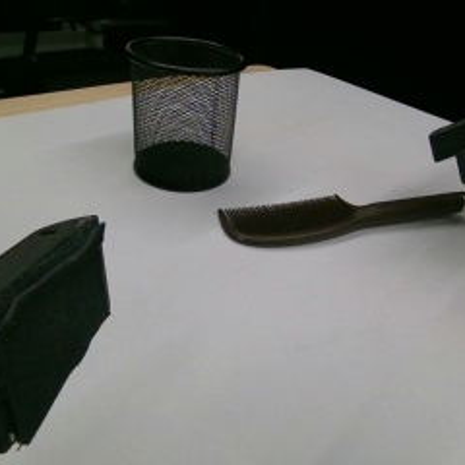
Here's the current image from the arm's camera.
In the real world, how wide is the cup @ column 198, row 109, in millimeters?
Approximately 76 millimeters.

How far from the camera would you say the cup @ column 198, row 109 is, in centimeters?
Approximately 30.4 centimeters.

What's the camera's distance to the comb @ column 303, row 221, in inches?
Approximately 12.6 inches.

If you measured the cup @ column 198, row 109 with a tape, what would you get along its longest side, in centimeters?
Approximately 12.5 centimeters.

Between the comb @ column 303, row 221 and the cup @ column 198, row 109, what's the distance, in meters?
Approximately 0.113 meters.

